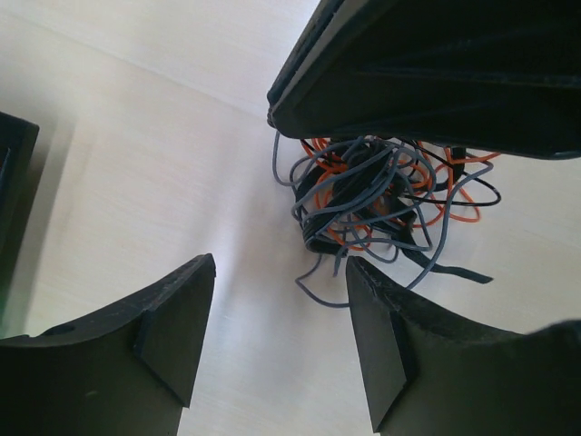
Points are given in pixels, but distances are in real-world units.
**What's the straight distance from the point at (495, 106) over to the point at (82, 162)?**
204 mm

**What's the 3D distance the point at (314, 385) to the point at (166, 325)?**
133 mm

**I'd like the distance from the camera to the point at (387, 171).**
167 mm

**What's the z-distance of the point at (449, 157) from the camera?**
184 mm

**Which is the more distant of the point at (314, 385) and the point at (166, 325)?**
the point at (314, 385)

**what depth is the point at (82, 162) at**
200 mm

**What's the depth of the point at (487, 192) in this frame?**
192 mm

